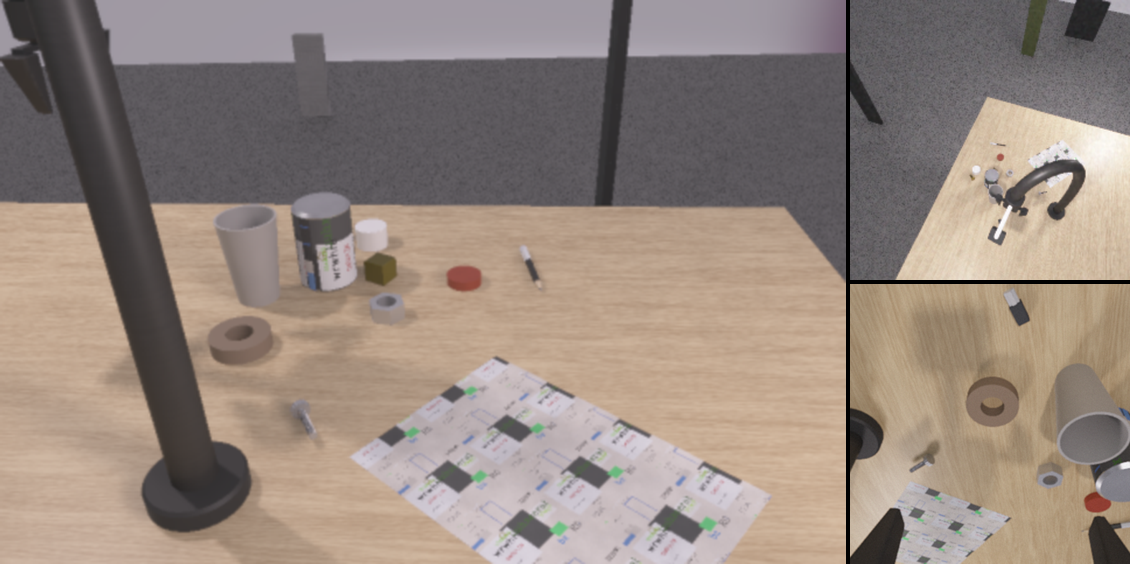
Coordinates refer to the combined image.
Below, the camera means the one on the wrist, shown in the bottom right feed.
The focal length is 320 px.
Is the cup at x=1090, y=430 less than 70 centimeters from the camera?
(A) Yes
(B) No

(A) Yes

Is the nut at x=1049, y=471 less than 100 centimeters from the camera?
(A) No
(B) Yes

(B) Yes

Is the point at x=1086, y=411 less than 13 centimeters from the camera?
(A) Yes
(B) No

(B) No

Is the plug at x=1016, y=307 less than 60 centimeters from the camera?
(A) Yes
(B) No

(A) Yes

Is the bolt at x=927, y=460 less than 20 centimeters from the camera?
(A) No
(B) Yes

(A) No

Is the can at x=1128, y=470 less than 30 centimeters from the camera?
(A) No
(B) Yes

(A) No

